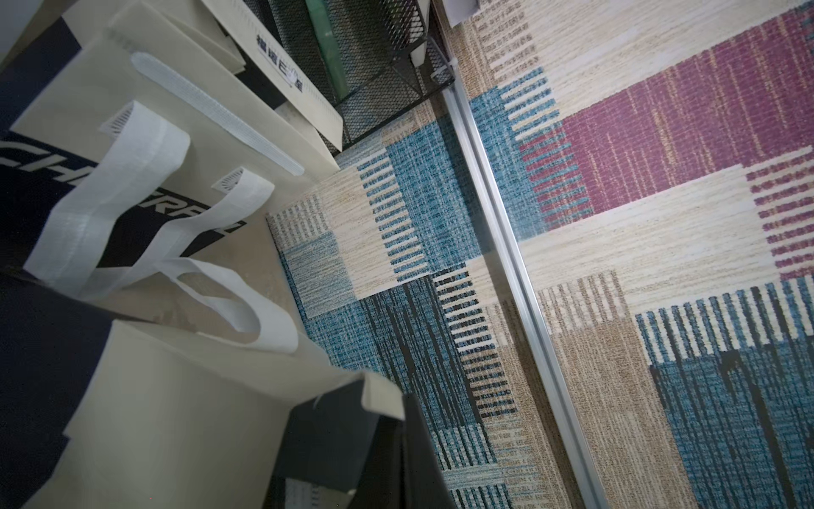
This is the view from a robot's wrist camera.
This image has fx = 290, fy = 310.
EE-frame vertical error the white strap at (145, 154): up by 7 cm
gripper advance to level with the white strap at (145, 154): 7 cm
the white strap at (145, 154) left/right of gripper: left
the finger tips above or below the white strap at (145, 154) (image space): below
